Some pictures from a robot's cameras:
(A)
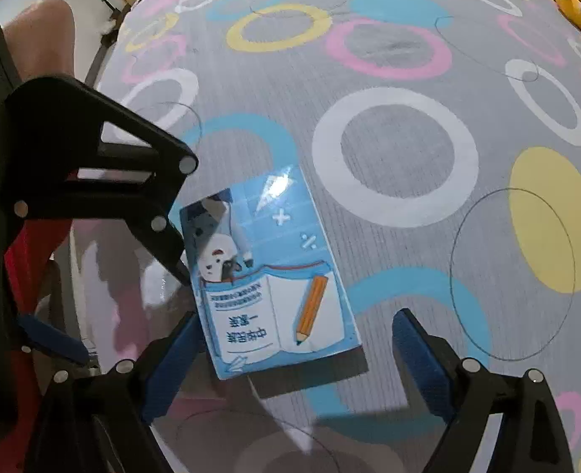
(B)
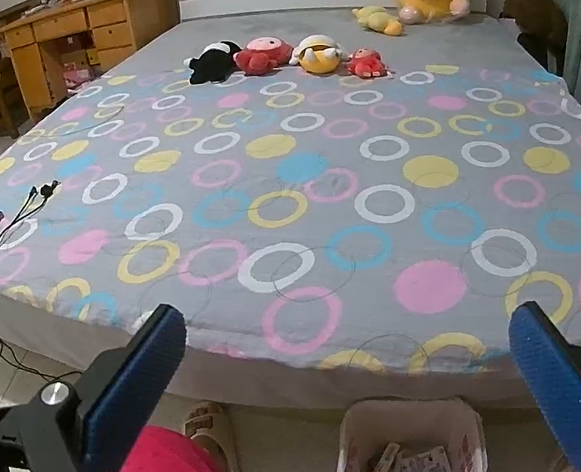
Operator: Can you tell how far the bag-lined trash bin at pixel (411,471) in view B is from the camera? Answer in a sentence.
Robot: The bag-lined trash bin at pixel (411,471) in view B lies at roughly 677 mm from the camera.
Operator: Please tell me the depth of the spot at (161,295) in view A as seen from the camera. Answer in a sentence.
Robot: The spot at (161,295) in view A sits 157 mm from the camera.
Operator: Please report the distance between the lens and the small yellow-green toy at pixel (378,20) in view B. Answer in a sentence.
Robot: The range from the camera to the small yellow-green toy at pixel (378,20) in view B is 1560 mm.
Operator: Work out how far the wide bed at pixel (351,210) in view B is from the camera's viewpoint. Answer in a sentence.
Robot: The wide bed at pixel (351,210) in view B sits 698 mm from the camera.
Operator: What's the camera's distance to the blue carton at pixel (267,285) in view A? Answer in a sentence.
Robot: The picture puts the blue carton at pixel (267,285) in view A at a depth of 104 mm.
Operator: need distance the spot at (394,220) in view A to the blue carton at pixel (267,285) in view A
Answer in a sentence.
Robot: Taking depth into account, the spot at (394,220) in view A and the blue carton at pixel (267,285) in view A are 81 mm apart.
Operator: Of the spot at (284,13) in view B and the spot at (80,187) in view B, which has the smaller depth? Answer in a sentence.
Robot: Depth-wise, of the spot at (284,13) in view B and the spot at (80,187) in view B, the nearer is the spot at (80,187) in view B.
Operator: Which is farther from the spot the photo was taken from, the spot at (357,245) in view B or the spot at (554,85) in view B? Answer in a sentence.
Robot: Of the spot at (357,245) in view B and the spot at (554,85) in view B, the one with the larger depth is the spot at (554,85) in view B.
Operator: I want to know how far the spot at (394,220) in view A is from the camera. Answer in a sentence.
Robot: Looking through the camera, the spot at (394,220) in view A is about 137 mm away.
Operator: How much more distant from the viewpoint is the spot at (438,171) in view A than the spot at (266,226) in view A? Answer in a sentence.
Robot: Along the depth axis, the spot at (438,171) in view A lies beyond the spot at (266,226) in view A by 26 mm.
